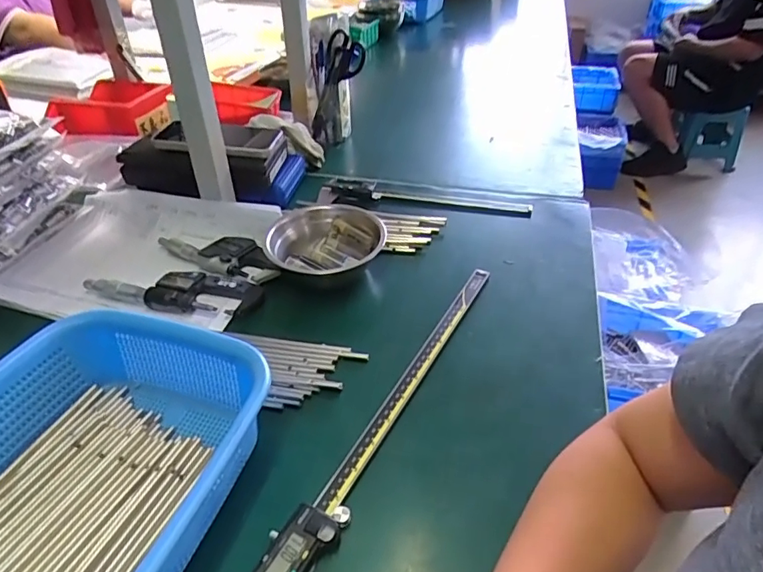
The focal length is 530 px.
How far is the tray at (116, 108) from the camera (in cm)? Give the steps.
Opposite edges: (45, 110), (169, 114)
True span: about 19.4 cm
Span in pixels = sqrt((169 - 45)^2 + (114 - 110)^2) = 124 px
Distance = focal length * true span / span in pixels = 530 * 19.4 / 124 = 82.9 cm
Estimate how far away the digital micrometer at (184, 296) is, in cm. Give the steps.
Opposite edges: (85, 288), (264, 291)
True span: about 18.8 cm
Span in pixels = sqrt((264 - 85)^2 + (291 - 288)^2) = 179 px
Distance = focal length * true span / span in pixels = 530 * 18.8 / 179 = 55.7 cm
